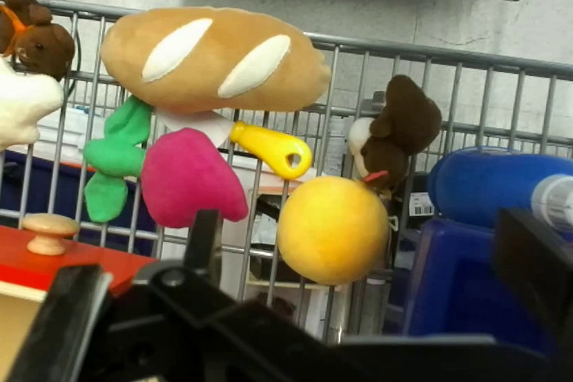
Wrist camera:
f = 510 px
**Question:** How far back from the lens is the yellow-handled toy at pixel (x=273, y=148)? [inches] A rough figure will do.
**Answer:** 13 in

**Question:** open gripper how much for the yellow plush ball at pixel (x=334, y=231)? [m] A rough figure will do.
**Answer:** 0.07 m

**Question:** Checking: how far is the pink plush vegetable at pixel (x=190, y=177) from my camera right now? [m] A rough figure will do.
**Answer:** 0.30 m

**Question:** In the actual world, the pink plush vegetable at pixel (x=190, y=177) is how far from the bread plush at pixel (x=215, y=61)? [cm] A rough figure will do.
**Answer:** 7 cm

